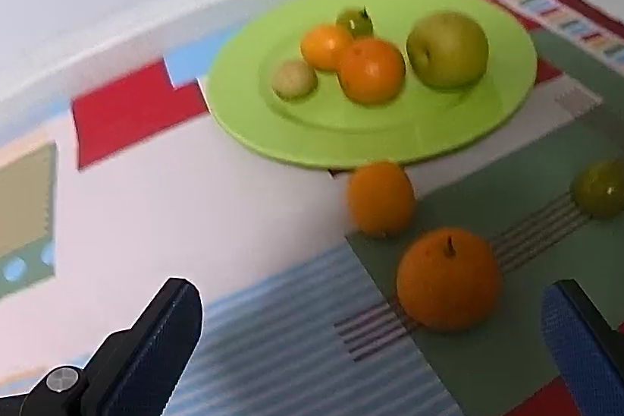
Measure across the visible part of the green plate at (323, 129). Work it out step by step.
Physical span: about 21.5 cm
Opposite edges: (206, 90), (536, 57)
Apparent span = sqrt((536 - 206)^2 + (90 - 57)^2) = 332 px
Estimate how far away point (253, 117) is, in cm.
27.2
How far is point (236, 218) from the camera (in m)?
0.234
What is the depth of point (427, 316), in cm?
16.5
